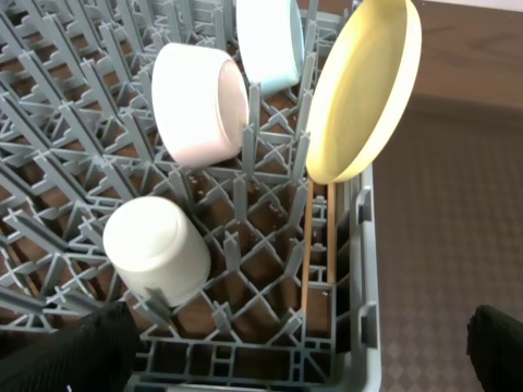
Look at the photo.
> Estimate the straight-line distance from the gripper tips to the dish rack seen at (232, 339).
About 245 millimetres.
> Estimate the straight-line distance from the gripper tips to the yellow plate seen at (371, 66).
About 303 millimetres.
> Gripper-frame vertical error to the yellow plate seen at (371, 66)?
Up: 34 millimetres.
